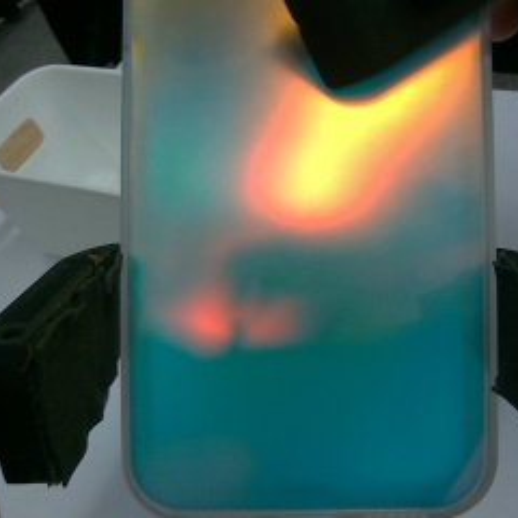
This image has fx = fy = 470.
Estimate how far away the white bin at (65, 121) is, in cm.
31.4
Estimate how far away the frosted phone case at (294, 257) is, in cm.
8.8
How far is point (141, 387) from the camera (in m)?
0.09
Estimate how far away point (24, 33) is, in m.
2.04
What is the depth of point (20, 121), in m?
0.31
